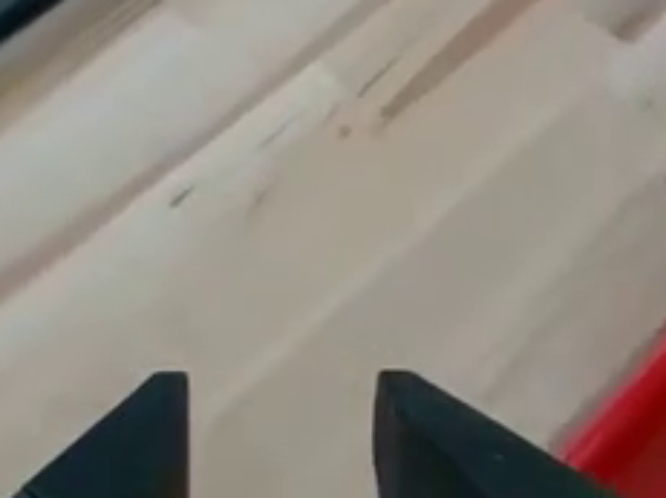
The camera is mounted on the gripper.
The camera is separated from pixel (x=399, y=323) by 37.3 cm.
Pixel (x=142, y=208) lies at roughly 37.5 cm from the camera.
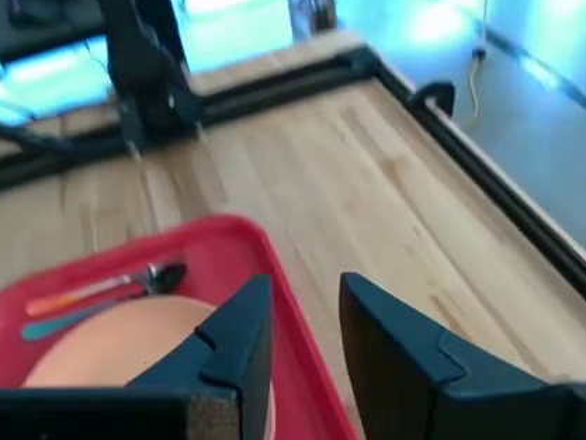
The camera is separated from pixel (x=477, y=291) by 50.6 cm.
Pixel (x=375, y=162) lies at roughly 64.9 cm from the camera.
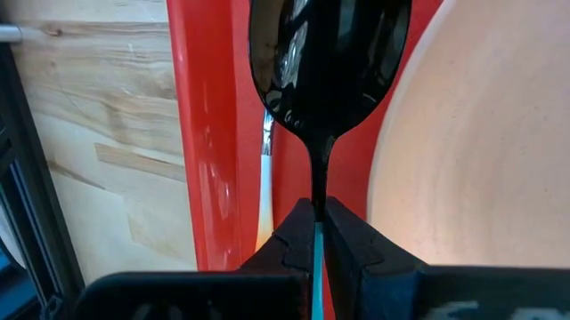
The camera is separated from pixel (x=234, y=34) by 14.4 cm.
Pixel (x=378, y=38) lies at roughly 8.5 cm from the camera.
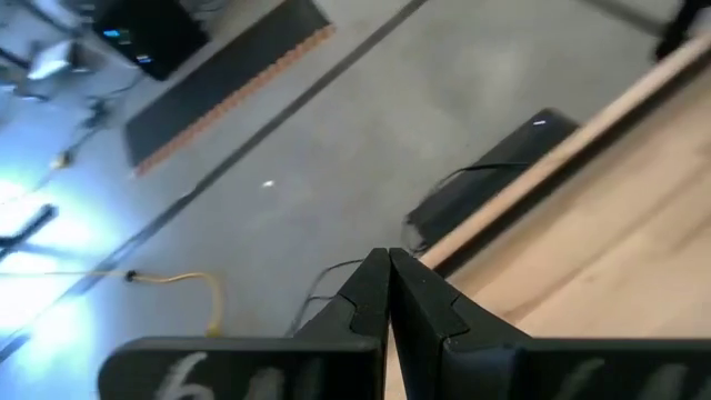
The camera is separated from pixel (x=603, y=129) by 47.6 cm.
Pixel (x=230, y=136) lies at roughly 198.6 cm from the camera.
